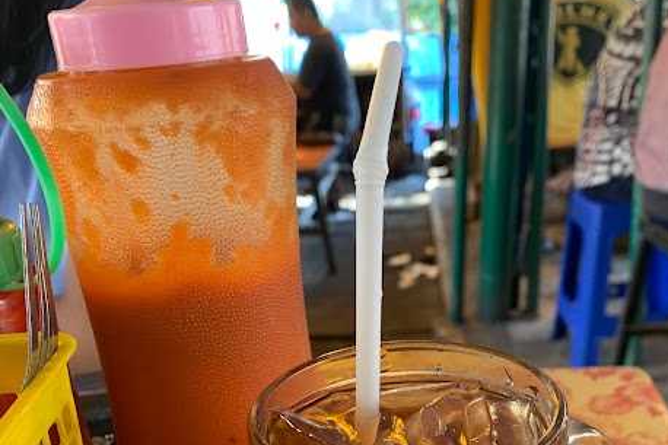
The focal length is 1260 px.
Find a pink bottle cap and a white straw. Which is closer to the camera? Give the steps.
Pink bottle cap: pixel (146, 5), depth ~ 38.6 cm
White straw: pixel (371, 240), depth ~ 35.0 cm
Depths: 35.0 < 38.6
Closer: white straw
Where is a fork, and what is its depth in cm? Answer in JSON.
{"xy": [37, 293], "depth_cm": 36.7}
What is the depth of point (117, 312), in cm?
42.3
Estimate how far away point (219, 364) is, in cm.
42.9
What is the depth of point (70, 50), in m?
0.397
